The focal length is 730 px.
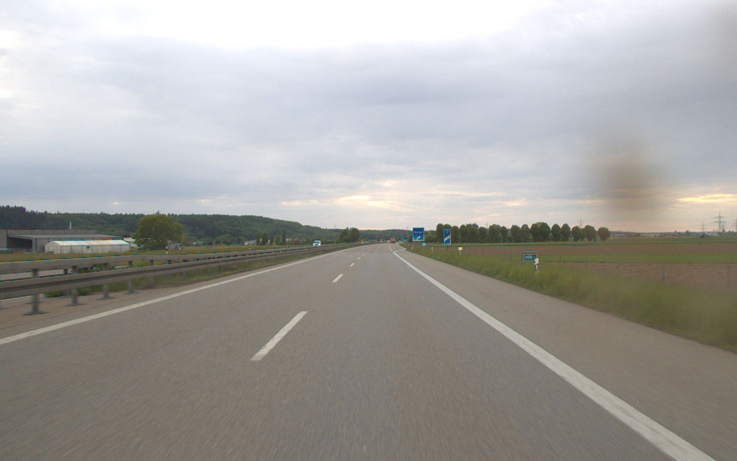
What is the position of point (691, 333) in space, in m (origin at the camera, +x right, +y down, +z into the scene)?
(5.49, 1.67, 12.19)

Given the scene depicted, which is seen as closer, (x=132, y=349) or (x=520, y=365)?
(x=520, y=365)

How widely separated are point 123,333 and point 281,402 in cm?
569

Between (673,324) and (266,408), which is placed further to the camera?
(673,324)

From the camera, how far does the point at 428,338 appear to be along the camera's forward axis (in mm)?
11307

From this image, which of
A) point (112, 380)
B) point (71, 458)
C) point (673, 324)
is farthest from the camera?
point (673, 324)

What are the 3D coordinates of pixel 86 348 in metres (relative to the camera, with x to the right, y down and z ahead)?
(-3.83, 1.53, 10.00)

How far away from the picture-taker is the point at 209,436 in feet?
18.3

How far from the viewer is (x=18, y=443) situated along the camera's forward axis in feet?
17.6

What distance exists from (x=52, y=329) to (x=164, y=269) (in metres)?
11.5

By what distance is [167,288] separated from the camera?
21997 millimetres

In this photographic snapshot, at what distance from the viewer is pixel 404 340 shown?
36.6ft

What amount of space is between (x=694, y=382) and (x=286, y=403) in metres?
4.49

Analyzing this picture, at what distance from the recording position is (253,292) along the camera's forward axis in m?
21.0

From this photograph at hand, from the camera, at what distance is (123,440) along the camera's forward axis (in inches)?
216

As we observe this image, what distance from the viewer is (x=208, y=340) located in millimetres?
10807

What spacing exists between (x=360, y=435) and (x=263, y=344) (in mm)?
4959

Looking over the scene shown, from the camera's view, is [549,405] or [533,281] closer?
[549,405]

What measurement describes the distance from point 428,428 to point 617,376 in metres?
3.25

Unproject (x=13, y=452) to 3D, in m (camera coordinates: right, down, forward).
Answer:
(-2.51, 1.49, 5.21)

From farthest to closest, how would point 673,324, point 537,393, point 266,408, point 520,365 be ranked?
1. point 673,324
2. point 520,365
3. point 537,393
4. point 266,408

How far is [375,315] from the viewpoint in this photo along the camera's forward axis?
1487 centimetres

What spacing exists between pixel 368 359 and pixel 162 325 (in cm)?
500
